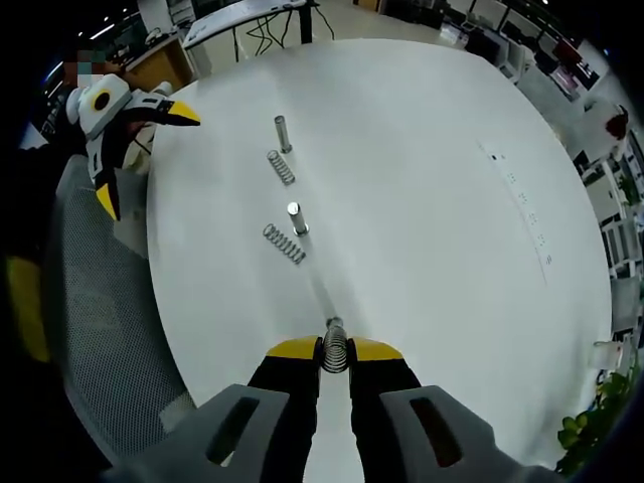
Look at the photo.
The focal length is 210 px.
> Now find how far the surface at 442,133 is from the surface at 265,73.
a) 0.106 m
b) 0.197 m
c) 0.679 m
d) 0.366 m
d
> What's the camera's distance to the surface at 265,73?
a) 0.321 m
b) 0.589 m
a
> Could you estimate how far the surface at 485,110 is from the camera?
a) 0.322 m
b) 0.539 m
a
